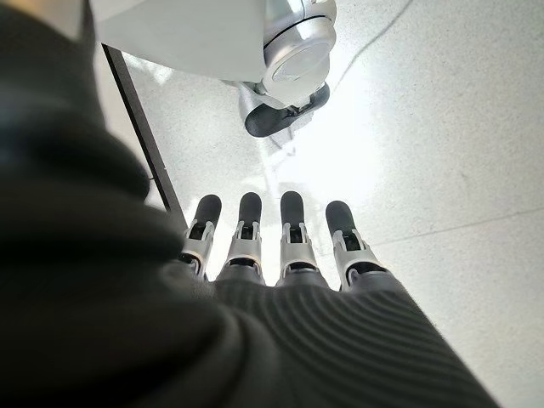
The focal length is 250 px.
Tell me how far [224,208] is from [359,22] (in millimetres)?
481

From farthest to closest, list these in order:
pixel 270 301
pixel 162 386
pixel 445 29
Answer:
pixel 445 29 → pixel 270 301 → pixel 162 386

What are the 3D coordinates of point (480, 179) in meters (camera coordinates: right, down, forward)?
(0.468, -0.050, 0.510)

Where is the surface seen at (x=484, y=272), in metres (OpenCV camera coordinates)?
(0.514, 0.149, 0.548)

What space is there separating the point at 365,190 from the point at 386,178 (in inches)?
1.89

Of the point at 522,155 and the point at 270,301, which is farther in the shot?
the point at 522,155

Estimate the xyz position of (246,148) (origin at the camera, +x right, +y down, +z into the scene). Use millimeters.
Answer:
(-10, -133, 596)

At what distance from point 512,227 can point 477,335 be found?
0.881 feet

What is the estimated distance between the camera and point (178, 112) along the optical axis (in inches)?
23.64

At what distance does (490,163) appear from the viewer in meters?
0.50

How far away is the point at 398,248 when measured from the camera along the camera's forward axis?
1.923ft

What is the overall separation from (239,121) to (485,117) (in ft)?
1.61

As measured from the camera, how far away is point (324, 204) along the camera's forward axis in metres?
0.60

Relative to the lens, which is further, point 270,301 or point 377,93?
point 377,93

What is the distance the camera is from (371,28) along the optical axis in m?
0.49

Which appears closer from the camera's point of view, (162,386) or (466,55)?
(162,386)

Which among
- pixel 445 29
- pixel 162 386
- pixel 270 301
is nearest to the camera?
pixel 162 386

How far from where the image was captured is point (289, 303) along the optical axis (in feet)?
0.23

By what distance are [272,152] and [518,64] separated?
0.48 meters

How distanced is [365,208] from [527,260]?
1.125ft

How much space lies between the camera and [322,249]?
619 millimetres

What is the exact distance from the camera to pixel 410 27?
0.48 metres

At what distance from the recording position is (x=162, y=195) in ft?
1.86
